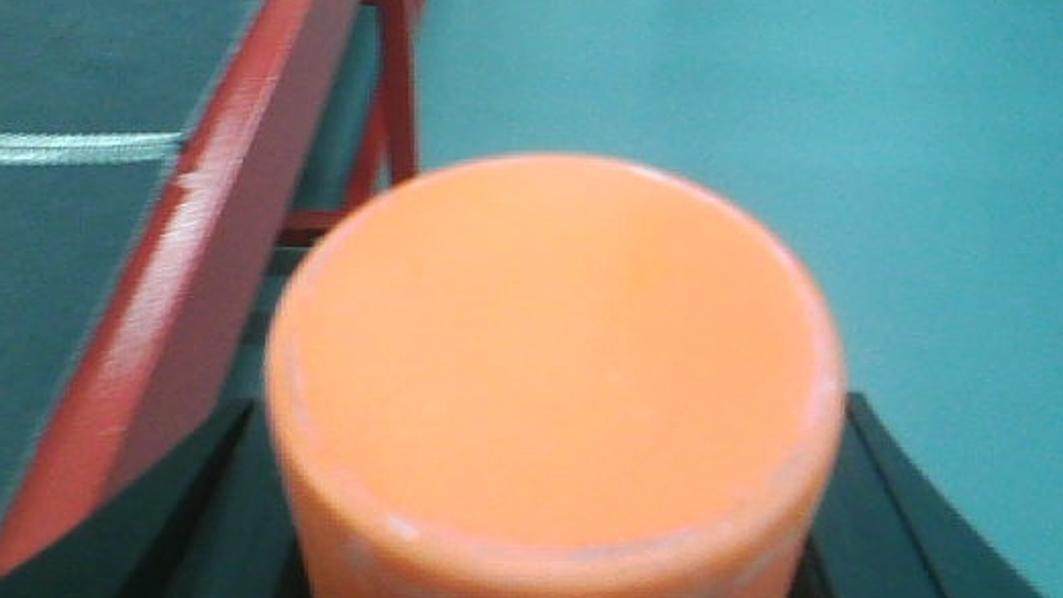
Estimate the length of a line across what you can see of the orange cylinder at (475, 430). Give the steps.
Real span ≈ 4.6 cm
Endpoints: (272, 430), (841, 430)
Apparent span = 841 − 272 = 569 px
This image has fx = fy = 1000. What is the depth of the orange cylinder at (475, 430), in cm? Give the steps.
Distance from the camera = focal length × real span ÷ apparent span = 1000 × 4.6 ÷ 569 = 8.1 cm
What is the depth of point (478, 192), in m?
0.10
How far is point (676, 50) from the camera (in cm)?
212.8
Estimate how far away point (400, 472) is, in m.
0.08
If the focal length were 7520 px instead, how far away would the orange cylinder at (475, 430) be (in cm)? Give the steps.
Distance from the camera = focal length × real span ÷ apparent span = 7520 × 4.6 ÷ 569 = 60.8 cm
